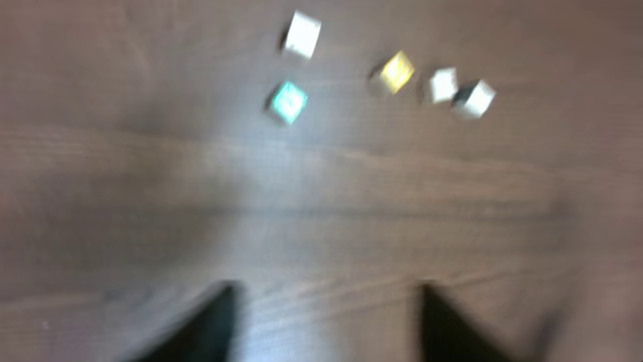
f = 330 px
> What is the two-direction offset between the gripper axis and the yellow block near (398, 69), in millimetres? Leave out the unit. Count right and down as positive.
88, -22
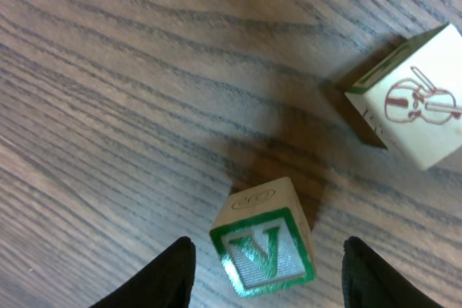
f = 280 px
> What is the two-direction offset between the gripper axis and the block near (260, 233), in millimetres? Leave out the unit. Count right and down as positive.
0, -8
